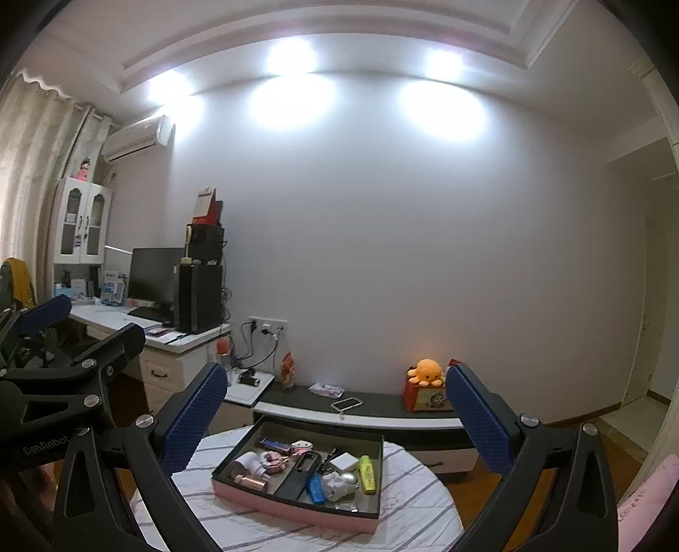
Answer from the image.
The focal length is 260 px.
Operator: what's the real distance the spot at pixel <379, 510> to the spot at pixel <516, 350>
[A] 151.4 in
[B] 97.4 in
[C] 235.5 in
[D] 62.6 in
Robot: D
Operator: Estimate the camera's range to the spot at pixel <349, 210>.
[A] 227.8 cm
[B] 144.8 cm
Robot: B
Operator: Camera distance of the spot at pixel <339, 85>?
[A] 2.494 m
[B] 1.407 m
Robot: B
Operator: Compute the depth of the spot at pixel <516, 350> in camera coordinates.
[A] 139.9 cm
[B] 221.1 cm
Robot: A
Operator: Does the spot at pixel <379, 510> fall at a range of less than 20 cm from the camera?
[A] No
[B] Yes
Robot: A
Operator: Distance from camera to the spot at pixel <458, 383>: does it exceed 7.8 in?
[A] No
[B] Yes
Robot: A
